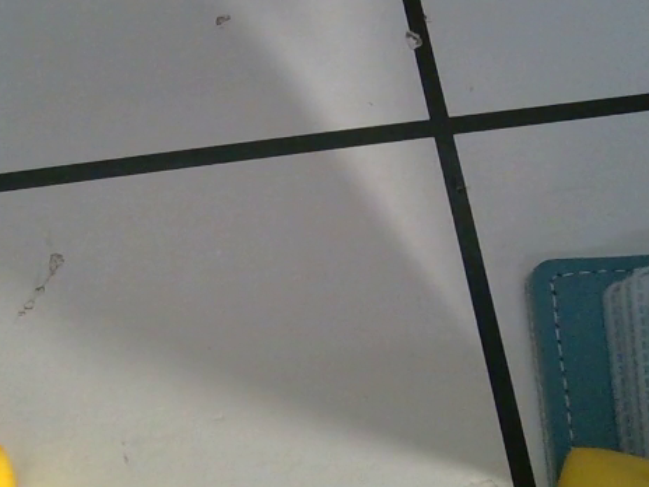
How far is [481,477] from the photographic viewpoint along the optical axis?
0.10 m

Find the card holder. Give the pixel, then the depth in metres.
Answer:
(574, 357), 0.104 metres

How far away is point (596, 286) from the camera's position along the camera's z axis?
10.9 centimetres

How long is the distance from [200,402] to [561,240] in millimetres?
76

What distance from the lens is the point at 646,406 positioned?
0.325 feet

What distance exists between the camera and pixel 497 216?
0.11 m

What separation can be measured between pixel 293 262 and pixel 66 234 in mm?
44

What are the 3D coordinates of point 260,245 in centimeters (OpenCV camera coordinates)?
(-1.2, 0.0, 10.6)

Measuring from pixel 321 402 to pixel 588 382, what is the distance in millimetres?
49

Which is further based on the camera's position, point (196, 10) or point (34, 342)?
point (196, 10)

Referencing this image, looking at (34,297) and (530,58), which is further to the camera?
(530,58)

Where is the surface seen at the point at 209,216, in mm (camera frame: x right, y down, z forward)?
(-23, -5, 107)

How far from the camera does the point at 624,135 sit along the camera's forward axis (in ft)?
0.39

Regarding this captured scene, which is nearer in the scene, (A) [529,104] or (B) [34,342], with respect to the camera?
(B) [34,342]

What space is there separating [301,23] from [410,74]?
0.03 meters

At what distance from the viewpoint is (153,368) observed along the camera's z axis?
0.321 feet

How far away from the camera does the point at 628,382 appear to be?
0.10m

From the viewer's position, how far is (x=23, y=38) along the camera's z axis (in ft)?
0.38
